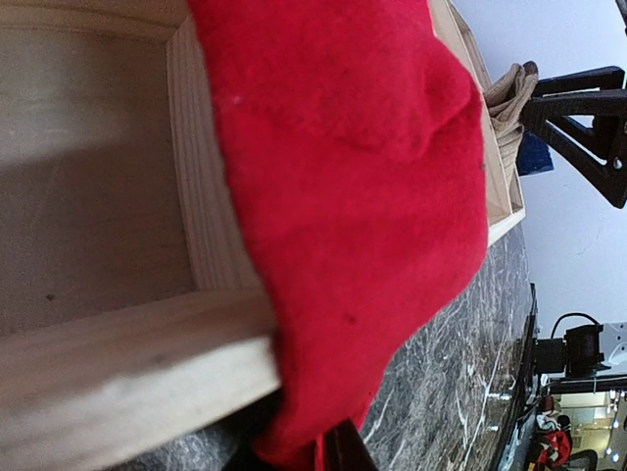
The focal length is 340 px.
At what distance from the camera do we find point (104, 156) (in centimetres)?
7.0

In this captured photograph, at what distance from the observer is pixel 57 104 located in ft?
0.199

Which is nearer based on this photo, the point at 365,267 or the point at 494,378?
the point at 365,267

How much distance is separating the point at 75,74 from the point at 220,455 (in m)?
0.109

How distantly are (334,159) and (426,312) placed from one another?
0.042m

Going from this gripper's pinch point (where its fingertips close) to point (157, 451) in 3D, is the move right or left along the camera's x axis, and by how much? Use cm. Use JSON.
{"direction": "left", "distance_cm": 3.9}

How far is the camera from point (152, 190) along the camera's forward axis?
0.078 metres

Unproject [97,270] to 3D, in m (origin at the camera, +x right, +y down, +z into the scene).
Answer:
(-0.047, 0.008, 0.066)

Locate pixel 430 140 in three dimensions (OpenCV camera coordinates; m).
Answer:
(0.029, -0.023, 0.073)

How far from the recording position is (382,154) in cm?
6.7

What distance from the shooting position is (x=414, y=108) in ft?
0.227

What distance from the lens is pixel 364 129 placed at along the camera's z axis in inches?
2.49

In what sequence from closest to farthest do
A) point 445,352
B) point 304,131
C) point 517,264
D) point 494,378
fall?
point 304,131 < point 445,352 < point 494,378 < point 517,264

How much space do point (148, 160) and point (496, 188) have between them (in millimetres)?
164

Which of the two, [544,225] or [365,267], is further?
[544,225]

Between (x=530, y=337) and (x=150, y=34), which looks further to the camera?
(x=530, y=337)

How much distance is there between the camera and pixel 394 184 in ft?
0.221

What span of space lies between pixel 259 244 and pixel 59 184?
1.95 inches

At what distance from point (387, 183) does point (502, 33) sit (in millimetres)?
718

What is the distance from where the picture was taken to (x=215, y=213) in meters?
0.074

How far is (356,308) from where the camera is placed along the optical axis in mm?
60

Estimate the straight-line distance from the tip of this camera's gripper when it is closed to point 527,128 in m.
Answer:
0.187

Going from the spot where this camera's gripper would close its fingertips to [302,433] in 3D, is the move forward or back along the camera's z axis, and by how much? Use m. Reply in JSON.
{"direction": "back", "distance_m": 0.028}

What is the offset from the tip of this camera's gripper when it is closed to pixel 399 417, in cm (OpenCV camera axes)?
(4.5, 3.8, 5.6)

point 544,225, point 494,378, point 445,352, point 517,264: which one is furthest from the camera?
point 544,225

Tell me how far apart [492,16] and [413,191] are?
72.9 cm

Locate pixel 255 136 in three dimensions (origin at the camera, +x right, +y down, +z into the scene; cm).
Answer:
(-0.9, -1.8, 5.7)
